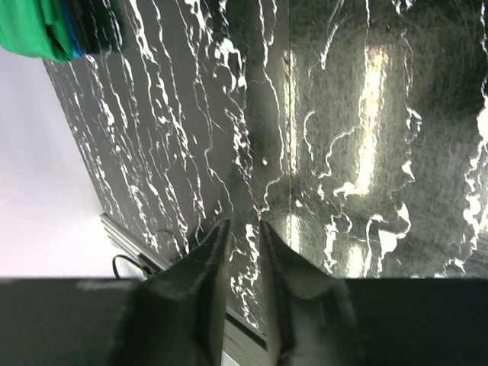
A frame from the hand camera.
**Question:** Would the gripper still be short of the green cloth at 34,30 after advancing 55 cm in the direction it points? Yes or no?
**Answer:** No.

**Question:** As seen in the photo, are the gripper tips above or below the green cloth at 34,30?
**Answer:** In the photo, the gripper tips are below the green cloth at 34,30.

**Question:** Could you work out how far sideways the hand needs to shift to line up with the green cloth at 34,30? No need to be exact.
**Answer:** Estimate: 10 in to the left.

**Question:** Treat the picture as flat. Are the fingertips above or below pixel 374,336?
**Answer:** In the picture, the fingertips are above pixel 374,336.

